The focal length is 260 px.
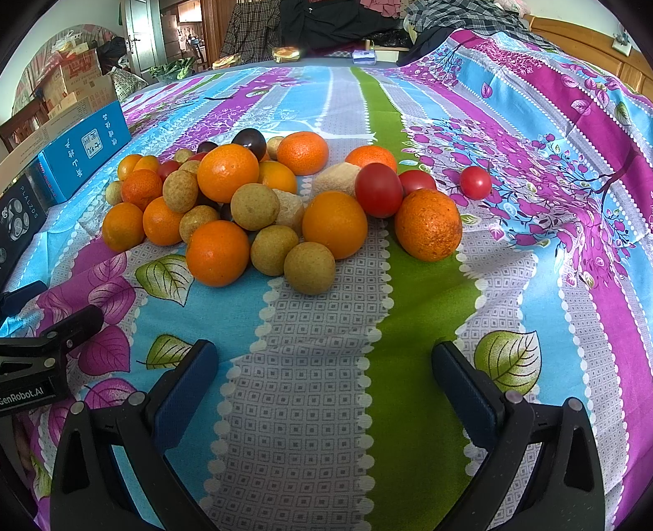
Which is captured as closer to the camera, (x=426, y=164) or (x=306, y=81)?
(x=426, y=164)

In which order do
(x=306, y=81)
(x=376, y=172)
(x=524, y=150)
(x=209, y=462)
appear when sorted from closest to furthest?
1. (x=209, y=462)
2. (x=376, y=172)
3. (x=524, y=150)
4. (x=306, y=81)

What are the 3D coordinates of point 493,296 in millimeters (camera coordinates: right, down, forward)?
(78, 14, 99)

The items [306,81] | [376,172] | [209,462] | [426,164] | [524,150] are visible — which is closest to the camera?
[209,462]

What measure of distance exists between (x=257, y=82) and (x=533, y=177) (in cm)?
56.0

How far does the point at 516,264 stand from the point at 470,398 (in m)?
0.078

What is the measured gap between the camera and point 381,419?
8.1 centimetres

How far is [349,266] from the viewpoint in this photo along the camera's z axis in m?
0.133

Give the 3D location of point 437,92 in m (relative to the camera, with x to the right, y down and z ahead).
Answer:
(0.249, -0.390, 0.436)

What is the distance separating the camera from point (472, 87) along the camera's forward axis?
429 mm

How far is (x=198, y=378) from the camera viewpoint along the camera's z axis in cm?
8.0

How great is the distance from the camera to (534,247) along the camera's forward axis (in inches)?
4.60

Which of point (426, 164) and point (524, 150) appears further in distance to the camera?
point (524, 150)

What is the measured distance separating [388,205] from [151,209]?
14.4cm

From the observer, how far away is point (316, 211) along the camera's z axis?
0.409 feet

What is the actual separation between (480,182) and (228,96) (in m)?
0.459

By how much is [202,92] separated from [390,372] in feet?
2.157

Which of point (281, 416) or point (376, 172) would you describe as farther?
point (376, 172)

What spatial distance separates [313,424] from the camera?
8.0cm

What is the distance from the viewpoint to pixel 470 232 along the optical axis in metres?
0.152

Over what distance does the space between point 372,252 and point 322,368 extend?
7.0 cm

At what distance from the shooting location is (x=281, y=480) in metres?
0.065

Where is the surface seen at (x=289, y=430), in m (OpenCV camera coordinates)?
(-0.013, 0.060, 0.078)
